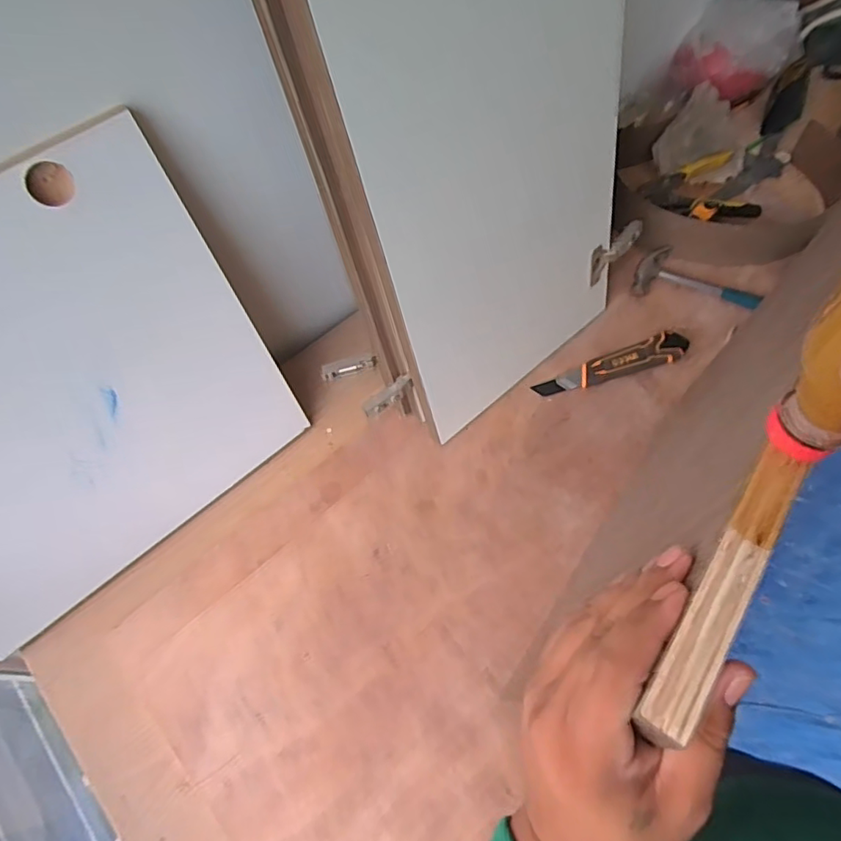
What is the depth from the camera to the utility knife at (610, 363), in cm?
82.0
